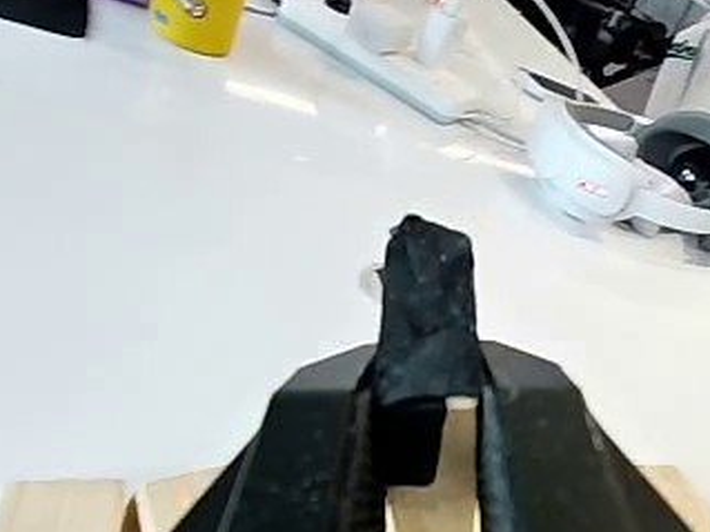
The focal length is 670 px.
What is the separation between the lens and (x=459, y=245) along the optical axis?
0.327 ft

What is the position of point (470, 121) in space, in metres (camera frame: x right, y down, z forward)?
(0.128, -0.158, 0.741)

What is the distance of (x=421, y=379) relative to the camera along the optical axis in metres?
0.082

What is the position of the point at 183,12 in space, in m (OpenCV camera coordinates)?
(-0.139, -0.208, 0.592)

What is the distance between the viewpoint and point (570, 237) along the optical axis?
0.594 metres

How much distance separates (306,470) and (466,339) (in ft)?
0.095

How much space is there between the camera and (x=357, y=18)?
0.705 m

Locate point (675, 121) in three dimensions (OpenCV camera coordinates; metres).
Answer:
(0.360, -0.162, 0.739)

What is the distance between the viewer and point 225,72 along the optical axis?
0.595 meters

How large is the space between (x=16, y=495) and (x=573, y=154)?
52.1 centimetres

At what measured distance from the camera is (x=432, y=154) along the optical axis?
0.626 metres

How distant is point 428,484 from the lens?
8.4cm

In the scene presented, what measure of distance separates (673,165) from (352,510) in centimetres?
80.5

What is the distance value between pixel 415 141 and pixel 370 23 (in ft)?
0.501

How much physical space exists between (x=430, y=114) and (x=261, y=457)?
664 mm

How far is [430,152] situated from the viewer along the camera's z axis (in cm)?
62.9

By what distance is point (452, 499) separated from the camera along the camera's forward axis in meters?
0.085
